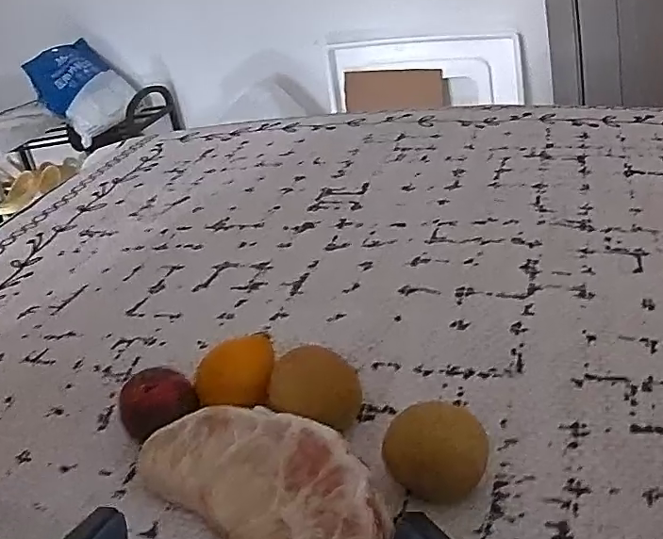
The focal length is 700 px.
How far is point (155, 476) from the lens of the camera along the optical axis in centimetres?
19.3

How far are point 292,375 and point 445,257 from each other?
3.98 inches

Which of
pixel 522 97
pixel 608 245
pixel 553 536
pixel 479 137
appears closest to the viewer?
pixel 553 536

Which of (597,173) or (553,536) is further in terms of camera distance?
(597,173)

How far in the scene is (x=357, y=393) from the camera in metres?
0.205

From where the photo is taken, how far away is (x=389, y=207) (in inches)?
13.19

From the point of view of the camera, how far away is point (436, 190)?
345 millimetres

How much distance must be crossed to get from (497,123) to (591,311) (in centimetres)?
21.7

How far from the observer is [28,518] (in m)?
0.191

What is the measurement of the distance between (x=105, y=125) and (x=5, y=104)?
53.6 centimetres

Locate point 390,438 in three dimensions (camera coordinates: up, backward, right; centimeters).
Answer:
(-4.4, -18.0, 1.6)

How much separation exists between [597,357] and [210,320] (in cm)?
14.2

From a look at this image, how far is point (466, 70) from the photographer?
5.270 feet

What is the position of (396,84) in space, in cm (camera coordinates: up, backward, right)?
(44.7, -165.4, 16.1)

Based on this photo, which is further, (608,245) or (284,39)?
(284,39)

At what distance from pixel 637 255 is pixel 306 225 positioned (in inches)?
6.00

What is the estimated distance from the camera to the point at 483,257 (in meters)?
0.274

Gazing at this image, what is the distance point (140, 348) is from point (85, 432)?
43mm

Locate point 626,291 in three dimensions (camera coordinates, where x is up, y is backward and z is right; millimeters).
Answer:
(-6, -240, 107)

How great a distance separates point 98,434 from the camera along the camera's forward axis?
0.734ft

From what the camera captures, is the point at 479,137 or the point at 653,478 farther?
the point at 479,137

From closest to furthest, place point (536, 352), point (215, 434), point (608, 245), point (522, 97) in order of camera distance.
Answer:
point (215, 434) < point (536, 352) < point (608, 245) < point (522, 97)

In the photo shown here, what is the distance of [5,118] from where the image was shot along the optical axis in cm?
183.0
